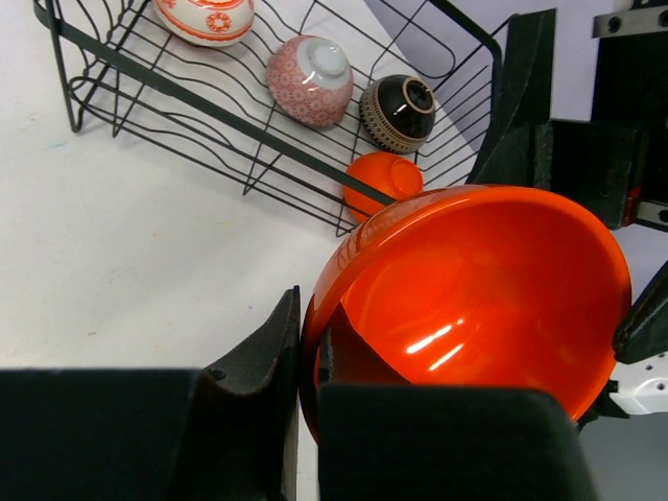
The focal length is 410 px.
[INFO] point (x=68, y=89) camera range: 0.33 metres
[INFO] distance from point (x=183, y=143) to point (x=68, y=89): 0.12 metres
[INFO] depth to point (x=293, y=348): 0.09 metres
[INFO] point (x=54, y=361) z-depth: 0.34 metres
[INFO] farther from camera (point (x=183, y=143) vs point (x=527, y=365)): Point (x=183, y=143)
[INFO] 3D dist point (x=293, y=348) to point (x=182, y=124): 0.41 metres
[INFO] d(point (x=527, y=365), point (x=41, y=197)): 0.41 metres
